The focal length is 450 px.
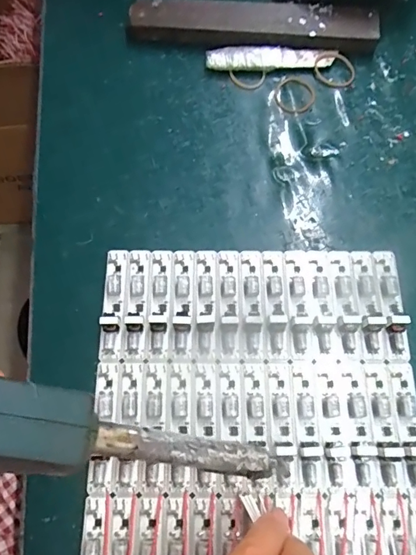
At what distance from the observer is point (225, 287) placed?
28.8 centimetres

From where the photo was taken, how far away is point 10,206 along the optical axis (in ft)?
3.35

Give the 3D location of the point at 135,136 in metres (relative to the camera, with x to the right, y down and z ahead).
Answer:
(-0.055, -0.106, 0.335)

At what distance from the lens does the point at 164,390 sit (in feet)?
0.89

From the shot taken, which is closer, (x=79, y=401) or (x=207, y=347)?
(x=79, y=401)

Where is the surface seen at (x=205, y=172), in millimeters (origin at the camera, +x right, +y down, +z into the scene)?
(-1, -76, 323)

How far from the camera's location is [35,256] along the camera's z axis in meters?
0.31

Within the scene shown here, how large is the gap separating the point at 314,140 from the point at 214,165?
0.08 m

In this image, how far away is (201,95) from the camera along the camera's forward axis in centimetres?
34.4

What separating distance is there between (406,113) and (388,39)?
2.91 inches

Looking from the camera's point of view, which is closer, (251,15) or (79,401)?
(79,401)

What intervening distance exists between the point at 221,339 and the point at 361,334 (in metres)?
0.09

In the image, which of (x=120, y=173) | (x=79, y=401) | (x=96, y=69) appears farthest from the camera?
(x=96, y=69)

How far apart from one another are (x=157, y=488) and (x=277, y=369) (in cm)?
9.7

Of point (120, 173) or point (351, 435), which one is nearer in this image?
point (351, 435)

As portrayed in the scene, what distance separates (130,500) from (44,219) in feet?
0.63

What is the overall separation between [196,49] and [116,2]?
0.09m

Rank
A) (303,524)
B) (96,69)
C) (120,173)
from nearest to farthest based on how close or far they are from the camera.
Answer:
(303,524) < (120,173) < (96,69)

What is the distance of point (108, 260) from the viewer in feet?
0.98

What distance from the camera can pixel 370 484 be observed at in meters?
0.25

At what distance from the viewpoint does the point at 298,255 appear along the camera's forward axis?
11.79 inches

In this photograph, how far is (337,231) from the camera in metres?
0.31

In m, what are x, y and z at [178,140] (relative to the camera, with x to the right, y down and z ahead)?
(-0.022, -0.102, 0.331)
